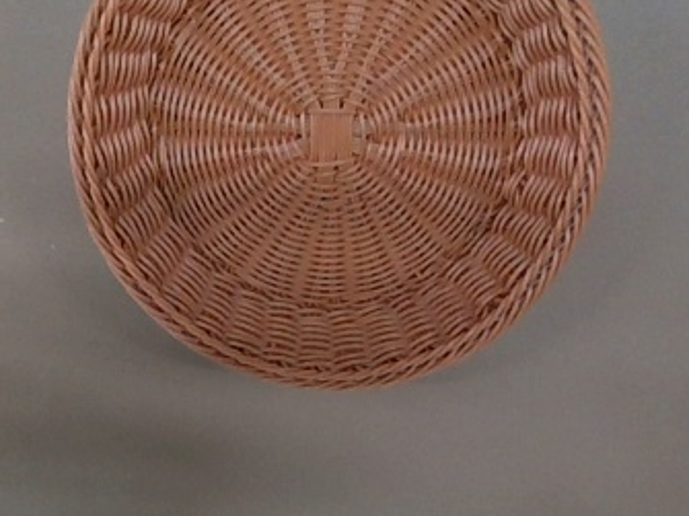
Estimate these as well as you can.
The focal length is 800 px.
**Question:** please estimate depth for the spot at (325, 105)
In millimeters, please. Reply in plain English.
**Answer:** The camera sees the spot at (325, 105) at a depth of 477 millimeters.

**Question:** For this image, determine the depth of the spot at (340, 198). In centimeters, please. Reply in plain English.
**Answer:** In camera coordinates, the spot at (340, 198) has a depth of 49.2 centimeters.

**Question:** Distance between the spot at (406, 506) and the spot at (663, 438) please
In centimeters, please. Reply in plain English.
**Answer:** A string stretched from the spot at (406, 506) to the spot at (663, 438) would measure 18.3 centimeters.

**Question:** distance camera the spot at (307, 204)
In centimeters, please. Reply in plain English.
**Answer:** Looking through the camera, the spot at (307, 204) is about 49.4 centimeters away.

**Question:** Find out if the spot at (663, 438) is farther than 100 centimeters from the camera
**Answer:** no

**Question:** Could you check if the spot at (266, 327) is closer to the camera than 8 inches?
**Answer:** no

